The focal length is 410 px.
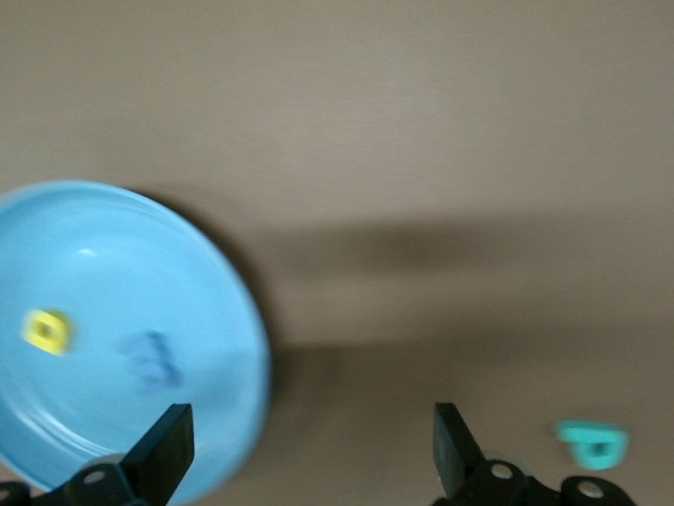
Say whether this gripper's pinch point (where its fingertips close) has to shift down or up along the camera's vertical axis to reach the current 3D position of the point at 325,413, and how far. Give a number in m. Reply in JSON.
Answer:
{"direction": "down", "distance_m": 0.034}

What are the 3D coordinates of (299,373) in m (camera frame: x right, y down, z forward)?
(-0.025, 0.070, 0.248)

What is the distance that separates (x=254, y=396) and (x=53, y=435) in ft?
0.480

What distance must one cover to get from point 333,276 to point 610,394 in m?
0.173

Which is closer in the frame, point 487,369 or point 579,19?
point 579,19

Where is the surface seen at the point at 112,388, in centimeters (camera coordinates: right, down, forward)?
(-14.2, 8.2, 25.3)

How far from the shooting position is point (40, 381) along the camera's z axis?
255 millimetres

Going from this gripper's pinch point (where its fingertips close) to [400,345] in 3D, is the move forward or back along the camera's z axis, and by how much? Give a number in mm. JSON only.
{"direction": "forward", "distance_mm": 74}

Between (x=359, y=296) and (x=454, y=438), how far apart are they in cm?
11.9

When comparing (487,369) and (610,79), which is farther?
(487,369)

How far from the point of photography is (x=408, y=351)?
0.239 m

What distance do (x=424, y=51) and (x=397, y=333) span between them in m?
0.153

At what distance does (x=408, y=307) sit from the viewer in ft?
0.767

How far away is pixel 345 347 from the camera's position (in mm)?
242

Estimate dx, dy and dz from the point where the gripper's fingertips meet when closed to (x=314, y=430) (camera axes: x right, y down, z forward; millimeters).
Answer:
(-6, 46, 90)

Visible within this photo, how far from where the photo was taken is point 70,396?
256mm

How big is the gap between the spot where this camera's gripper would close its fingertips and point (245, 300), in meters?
0.073

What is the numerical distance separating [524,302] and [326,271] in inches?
4.42

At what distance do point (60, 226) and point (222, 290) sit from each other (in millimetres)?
104

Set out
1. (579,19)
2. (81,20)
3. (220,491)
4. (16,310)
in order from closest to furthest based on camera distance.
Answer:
(579,19), (81,20), (16,310), (220,491)

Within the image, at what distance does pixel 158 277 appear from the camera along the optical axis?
0.238 metres

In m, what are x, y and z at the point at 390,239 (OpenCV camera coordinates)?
(0.028, -0.010, 0.228)

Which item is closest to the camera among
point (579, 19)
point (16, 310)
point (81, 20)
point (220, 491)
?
point (579, 19)

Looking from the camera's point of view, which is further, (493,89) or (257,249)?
(257,249)

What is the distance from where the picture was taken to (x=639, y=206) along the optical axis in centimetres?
21.1

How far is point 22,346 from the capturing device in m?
0.252

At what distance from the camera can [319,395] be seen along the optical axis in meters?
0.249
